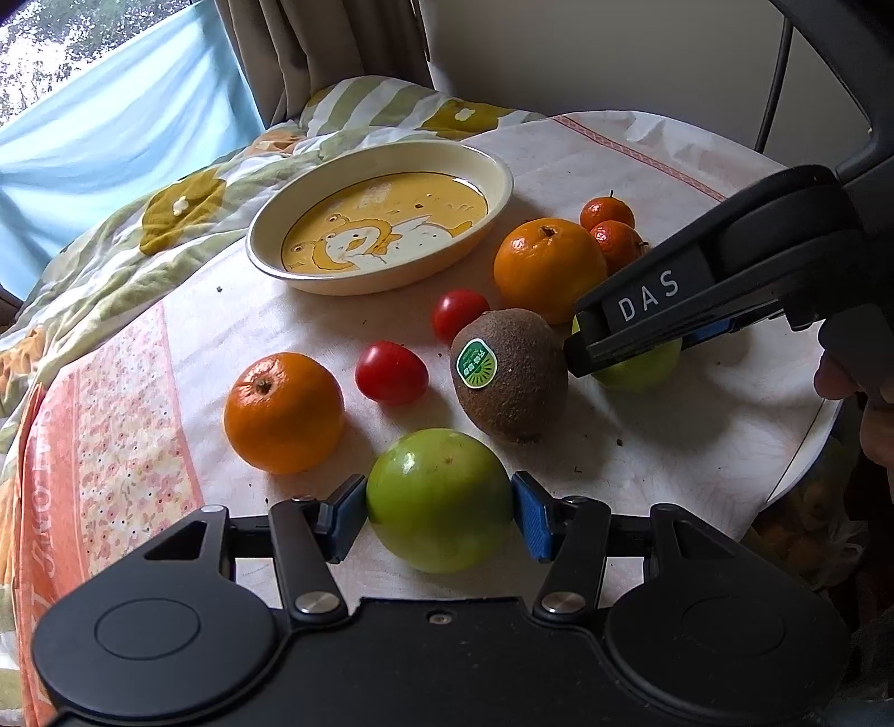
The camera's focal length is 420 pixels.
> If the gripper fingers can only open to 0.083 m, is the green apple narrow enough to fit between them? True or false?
true
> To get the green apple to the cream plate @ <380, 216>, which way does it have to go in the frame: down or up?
up
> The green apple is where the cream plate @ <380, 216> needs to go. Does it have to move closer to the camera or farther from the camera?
closer
